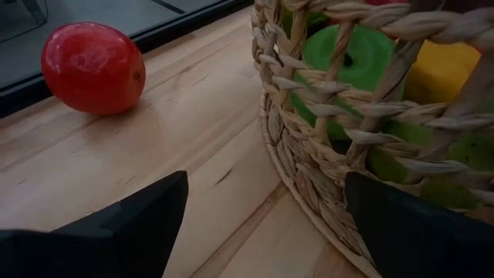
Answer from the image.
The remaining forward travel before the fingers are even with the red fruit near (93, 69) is 10.4cm.
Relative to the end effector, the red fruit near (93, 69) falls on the left.
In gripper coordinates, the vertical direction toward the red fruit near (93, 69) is up.
